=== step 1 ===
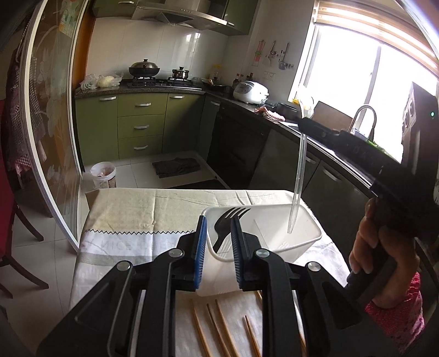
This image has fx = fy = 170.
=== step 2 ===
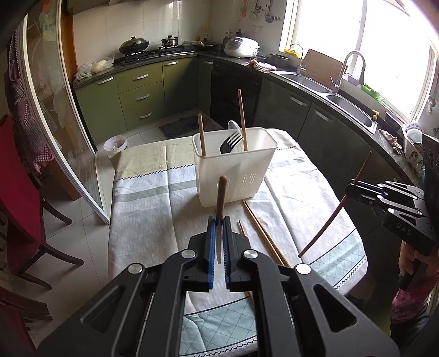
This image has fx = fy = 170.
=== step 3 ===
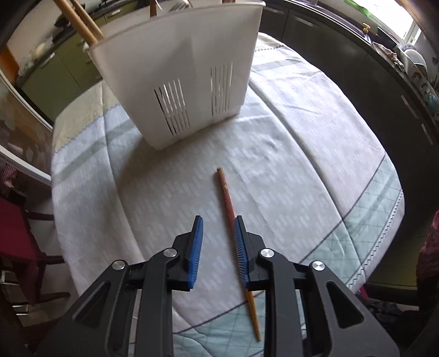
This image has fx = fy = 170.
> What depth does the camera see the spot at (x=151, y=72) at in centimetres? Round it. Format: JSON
{"result_cm": 10}
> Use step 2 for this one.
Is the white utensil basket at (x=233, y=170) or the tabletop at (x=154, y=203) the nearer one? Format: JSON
{"result": "white utensil basket"}
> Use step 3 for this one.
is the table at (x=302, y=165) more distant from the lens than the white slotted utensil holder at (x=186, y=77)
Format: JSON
{"result": true}
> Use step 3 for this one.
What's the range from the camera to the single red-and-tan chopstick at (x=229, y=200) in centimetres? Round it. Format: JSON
{"result_cm": 19}
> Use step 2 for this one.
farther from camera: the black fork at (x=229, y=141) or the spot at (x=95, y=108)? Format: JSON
{"result": "spot at (x=95, y=108)"}
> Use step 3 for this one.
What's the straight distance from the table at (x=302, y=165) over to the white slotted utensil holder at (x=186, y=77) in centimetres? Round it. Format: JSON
{"result_cm": 17}
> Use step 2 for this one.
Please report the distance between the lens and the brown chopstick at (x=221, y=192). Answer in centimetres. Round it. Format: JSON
{"result_cm": 11}
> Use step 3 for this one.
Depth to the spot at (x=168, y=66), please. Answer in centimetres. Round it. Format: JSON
{"result_cm": 10}
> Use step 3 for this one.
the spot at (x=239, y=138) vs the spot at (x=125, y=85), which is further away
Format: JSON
{"result": "spot at (x=239, y=138)"}
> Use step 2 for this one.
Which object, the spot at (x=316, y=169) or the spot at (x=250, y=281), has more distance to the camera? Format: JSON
{"result": "spot at (x=316, y=169)"}
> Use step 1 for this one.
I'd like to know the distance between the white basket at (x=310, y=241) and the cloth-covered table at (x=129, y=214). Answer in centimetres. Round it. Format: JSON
{"result_cm": 34}
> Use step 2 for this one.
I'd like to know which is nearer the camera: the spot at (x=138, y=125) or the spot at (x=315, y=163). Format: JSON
{"result": "spot at (x=315, y=163)"}
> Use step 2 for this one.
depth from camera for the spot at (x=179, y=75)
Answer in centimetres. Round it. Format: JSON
{"result_cm": 149}
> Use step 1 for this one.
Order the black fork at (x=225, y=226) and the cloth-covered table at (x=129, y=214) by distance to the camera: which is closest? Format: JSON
{"result": "black fork"}
